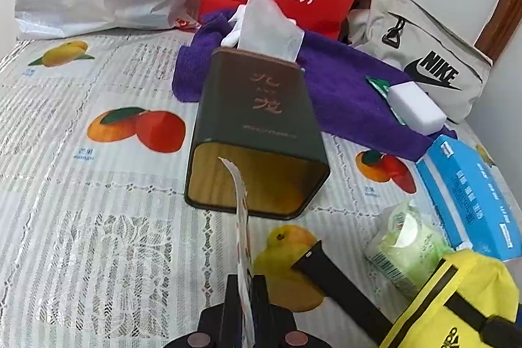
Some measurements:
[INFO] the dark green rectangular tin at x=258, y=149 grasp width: 0.075 meters
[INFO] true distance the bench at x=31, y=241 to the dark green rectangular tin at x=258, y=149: 0.151 meters
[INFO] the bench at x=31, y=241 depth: 0.142 meters
